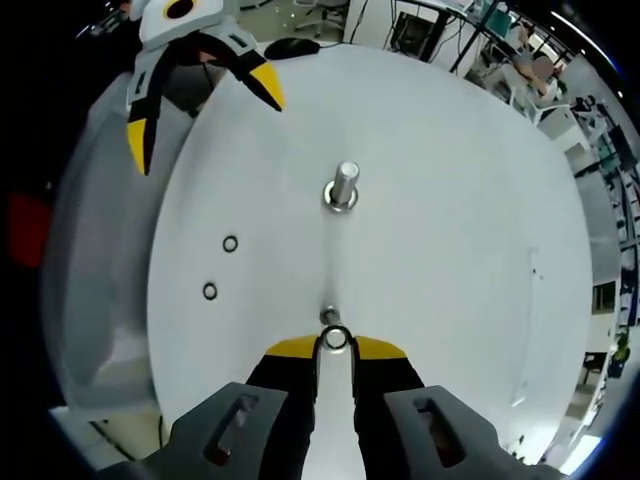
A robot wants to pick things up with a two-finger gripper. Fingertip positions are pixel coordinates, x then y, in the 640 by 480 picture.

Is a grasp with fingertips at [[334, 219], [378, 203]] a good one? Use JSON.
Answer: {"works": false, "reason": "misses"}

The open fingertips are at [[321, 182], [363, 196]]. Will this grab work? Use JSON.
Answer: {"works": true}

